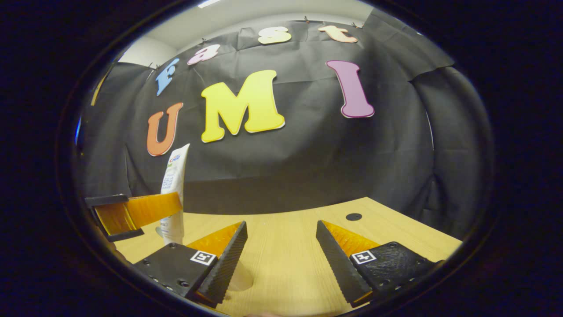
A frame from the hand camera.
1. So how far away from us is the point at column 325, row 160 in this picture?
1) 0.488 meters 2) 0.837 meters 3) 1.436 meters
1)
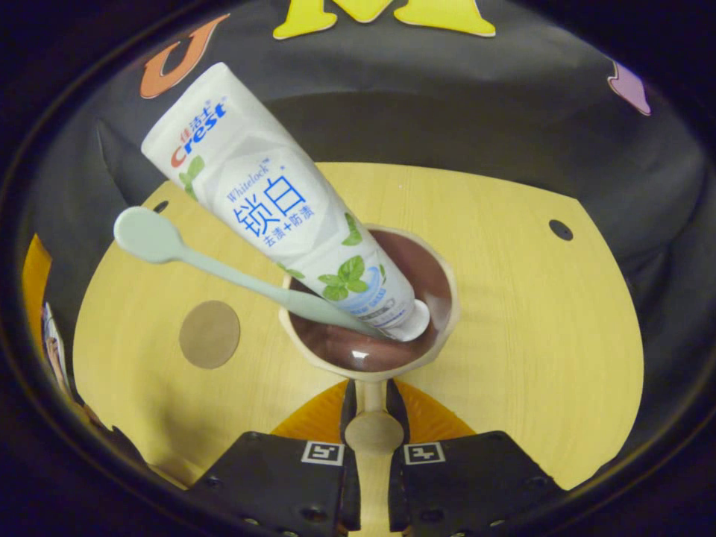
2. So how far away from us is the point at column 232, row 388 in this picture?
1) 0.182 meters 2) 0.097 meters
1)
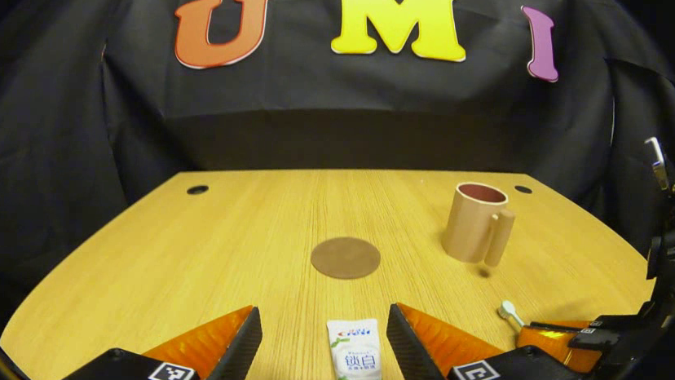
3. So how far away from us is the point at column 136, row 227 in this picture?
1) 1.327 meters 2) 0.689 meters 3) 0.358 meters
3)
